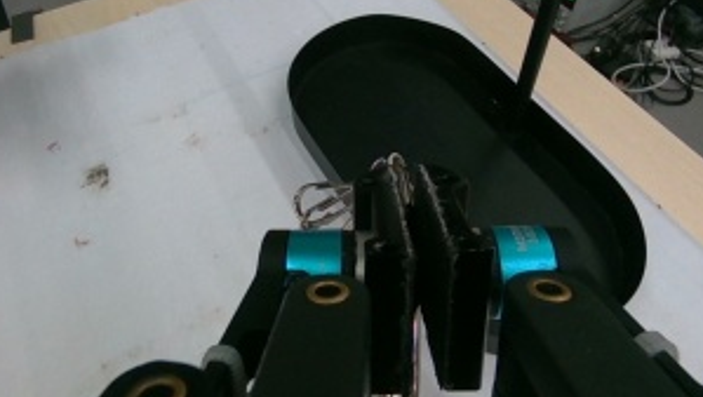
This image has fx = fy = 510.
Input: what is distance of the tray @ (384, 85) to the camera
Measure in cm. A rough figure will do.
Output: about 42 cm
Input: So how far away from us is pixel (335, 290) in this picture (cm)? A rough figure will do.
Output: about 7 cm
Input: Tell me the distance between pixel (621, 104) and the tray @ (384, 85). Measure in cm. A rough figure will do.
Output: about 21 cm
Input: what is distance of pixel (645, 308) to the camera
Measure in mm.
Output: about 312 mm
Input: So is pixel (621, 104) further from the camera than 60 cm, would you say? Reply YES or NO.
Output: NO
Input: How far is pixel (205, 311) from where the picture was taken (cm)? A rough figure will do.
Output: about 32 cm
